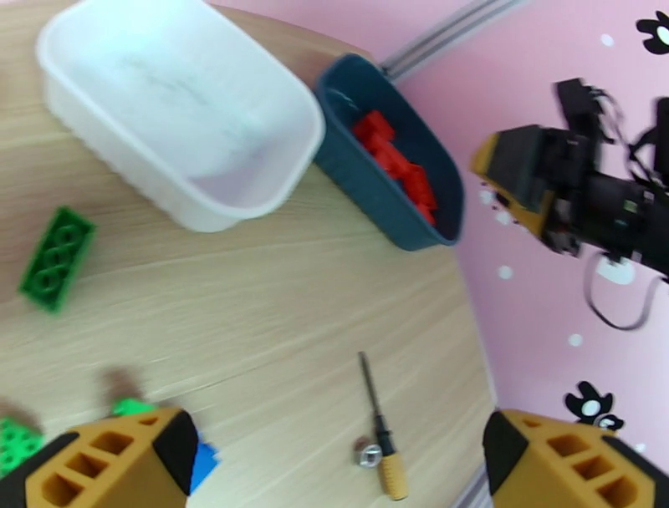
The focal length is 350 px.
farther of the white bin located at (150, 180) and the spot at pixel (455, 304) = The spot at pixel (455, 304).
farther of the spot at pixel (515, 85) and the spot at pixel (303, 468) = The spot at pixel (515, 85).
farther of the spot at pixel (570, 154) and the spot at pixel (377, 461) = The spot at pixel (377, 461).
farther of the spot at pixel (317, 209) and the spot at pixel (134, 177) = The spot at pixel (317, 209).
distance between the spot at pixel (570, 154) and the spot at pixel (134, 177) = 30.3 cm.
